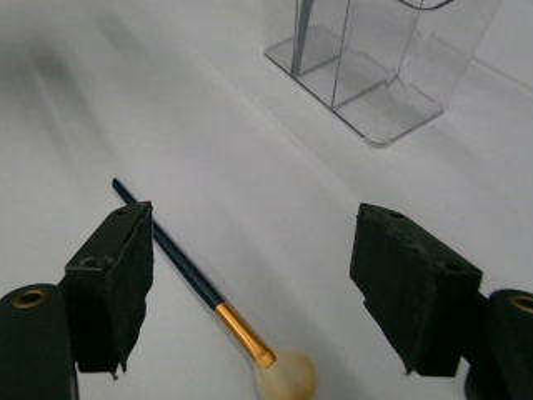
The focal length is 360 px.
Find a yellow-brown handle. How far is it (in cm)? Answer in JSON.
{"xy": [255, 347], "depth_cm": 16.1}
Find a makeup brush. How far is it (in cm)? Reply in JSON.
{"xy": [285, 372], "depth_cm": 15.3}
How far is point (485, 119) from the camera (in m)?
0.221
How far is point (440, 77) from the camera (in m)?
0.191
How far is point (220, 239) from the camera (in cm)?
20.0
